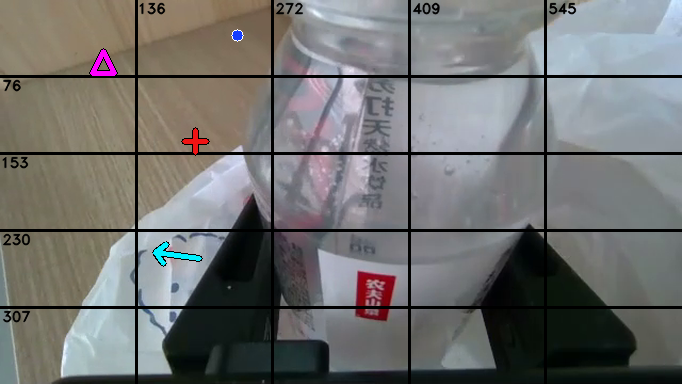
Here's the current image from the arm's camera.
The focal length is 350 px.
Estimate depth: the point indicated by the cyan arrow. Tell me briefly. Estimated at 16.0 cm.
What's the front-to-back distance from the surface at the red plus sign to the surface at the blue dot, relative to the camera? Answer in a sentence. My estimate is 12.5 cm.
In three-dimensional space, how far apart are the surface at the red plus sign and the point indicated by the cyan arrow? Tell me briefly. Best guess: 16.6 cm.
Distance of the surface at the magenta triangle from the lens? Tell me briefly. Estimated at 38.8 cm.
